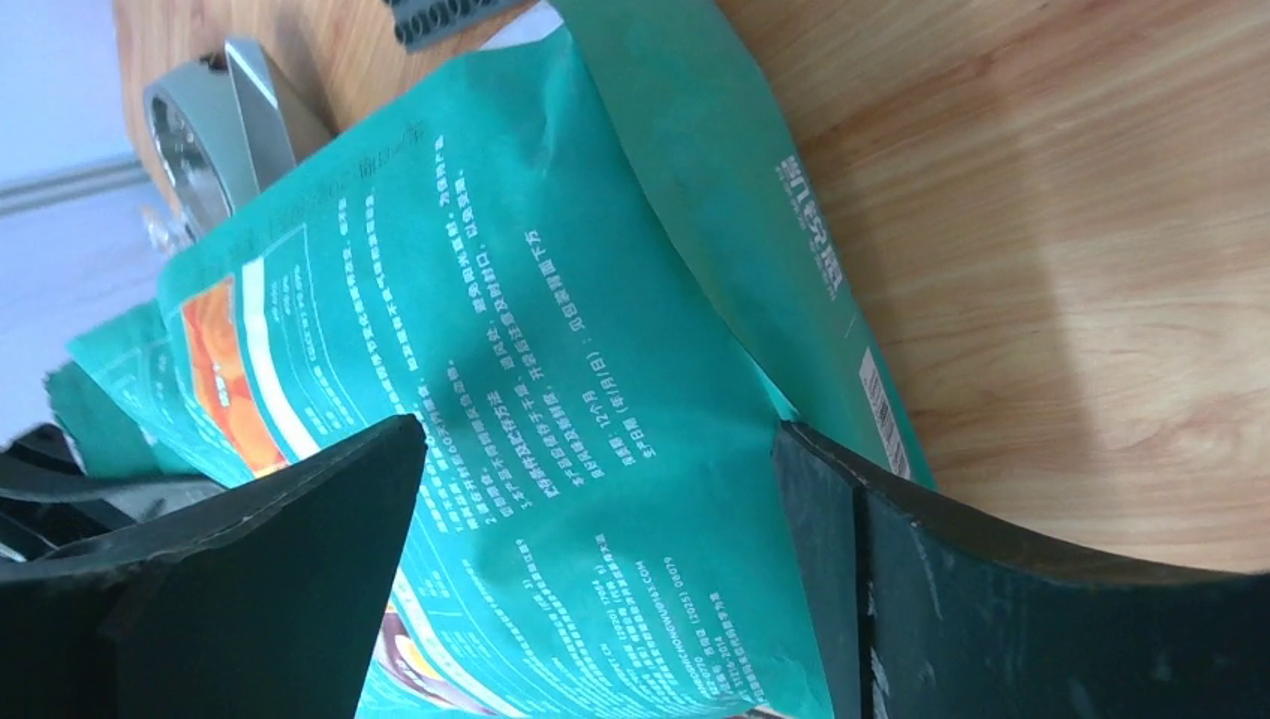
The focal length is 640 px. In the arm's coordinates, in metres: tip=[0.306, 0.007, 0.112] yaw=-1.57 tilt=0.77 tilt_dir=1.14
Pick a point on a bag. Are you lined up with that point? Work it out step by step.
Bag: at (535, 270)
Spot straight below the gripper: (602, 433)
Error right in the image ≈ -0.021 m
Error up in the image ≈ 0.035 m
Image right, in the arm's axes = (cos(yaw), sin(yaw)) = (cos(-1.57), sin(-1.57)) = (0.001, -1.000)
Image up, in the arm's axes = (-sin(yaw), cos(yaw)) = (1.000, 0.001)
Move = error right · image right + error up · image up = -0.021 · (0.001, -1.000) + 0.035 · (1.000, 0.001) = (0.035, 0.021) m
Goal = tip + move = (0.306, 0.007) + (0.035, 0.021) = (0.341, 0.028) m
Distance to move = √(0.035² + 0.021²) = 0.041 m
Lined up (within 0.02 m)? 0.041 ≥ 0.02, so no
